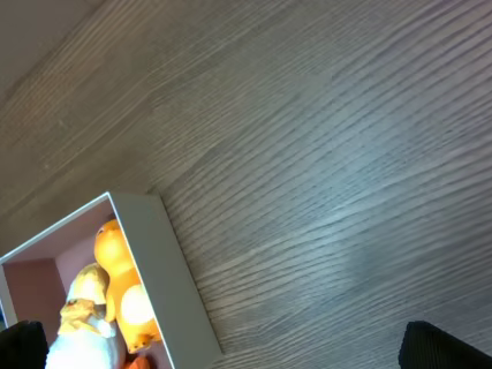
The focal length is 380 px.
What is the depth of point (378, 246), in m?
0.344
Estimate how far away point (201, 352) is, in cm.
37.1
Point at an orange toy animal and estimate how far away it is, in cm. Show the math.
Position in the image: (127, 300)
Edge pixels: (98, 234), (142, 348)
Apparent size = sqrt((142 - 98)^2 + (348 - 234)^2) = 122 px
Real size: about 12.5 cm
Depth = focal length * real size / apparent size = 380 * 12.5 / 122 = 38.9 cm
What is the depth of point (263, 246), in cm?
39.0
